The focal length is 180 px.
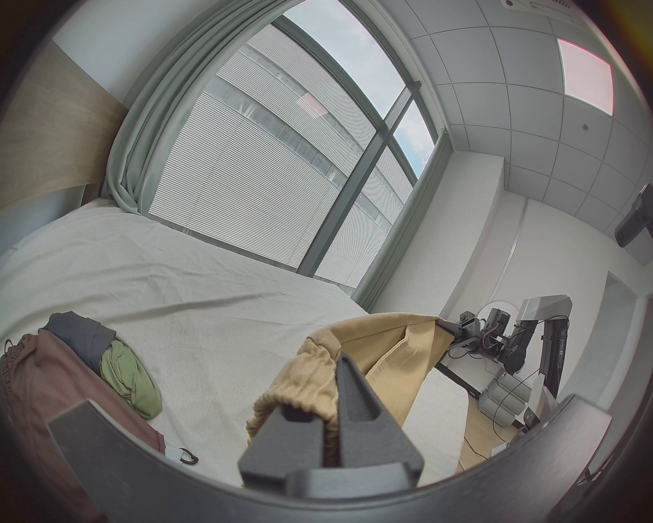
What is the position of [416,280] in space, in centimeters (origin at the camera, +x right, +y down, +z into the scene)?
(107.5, 21.4, 194.4)

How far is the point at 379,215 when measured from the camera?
1801mm

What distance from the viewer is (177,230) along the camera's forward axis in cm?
88.2

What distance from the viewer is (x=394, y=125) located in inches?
55.56

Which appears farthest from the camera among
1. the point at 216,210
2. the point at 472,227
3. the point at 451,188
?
the point at 451,188

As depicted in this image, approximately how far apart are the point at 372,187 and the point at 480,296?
80.94 inches

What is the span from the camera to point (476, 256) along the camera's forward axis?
5.926 ft

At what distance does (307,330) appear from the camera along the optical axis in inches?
27.45

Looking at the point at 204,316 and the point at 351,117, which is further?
the point at 351,117

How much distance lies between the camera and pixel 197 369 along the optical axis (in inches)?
10.97

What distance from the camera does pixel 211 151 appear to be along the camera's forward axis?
0.83m

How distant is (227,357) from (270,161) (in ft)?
3.85

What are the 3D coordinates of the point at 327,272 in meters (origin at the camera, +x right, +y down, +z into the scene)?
(0.012, 0.098, 1.698)

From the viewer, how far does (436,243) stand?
6.223ft

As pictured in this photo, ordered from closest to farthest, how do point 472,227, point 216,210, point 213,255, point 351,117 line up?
point 213,255 → point 216,210 → point 351,117 → point 472,227

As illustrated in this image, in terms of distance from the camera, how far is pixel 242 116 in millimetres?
831

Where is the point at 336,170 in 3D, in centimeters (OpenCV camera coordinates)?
(9.6, -79.5, 141.8)

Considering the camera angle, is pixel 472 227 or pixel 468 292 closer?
pixel 472 227

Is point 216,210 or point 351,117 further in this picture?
point 351,117

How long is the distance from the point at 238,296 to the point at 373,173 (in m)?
1.56

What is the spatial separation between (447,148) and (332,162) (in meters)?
1.91

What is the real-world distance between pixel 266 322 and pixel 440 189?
8.455ft

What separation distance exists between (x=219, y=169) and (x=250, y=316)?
36.42 inches
